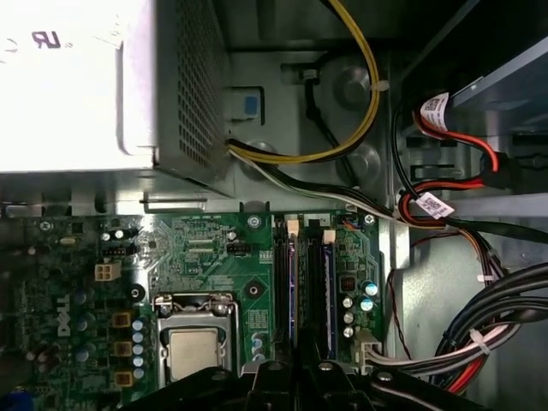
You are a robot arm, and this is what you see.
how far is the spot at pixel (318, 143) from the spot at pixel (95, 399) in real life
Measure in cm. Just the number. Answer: 21.7
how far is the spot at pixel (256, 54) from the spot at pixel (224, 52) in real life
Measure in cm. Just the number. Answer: 3.5
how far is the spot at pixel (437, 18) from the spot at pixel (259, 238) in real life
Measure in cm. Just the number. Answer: 15.9
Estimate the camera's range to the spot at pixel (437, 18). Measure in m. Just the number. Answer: 0.181
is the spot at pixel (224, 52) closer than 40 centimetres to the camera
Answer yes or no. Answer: Yes.
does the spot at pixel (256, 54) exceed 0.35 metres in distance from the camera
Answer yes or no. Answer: No.
